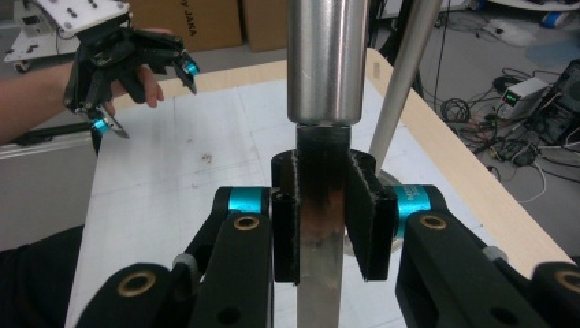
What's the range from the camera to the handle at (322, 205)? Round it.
9cm

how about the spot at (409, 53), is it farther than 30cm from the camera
no

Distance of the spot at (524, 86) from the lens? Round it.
145cm

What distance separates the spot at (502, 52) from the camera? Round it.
200cm

